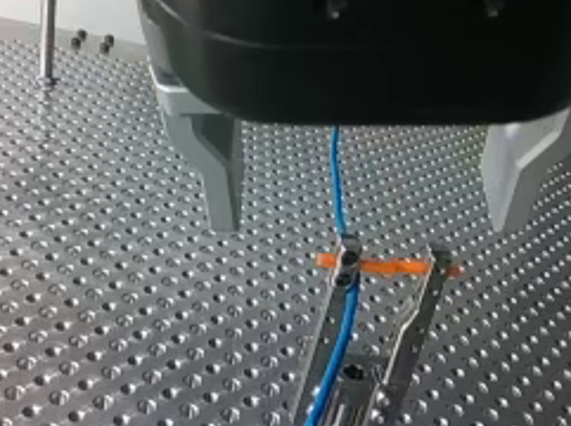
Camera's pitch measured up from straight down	61 deg
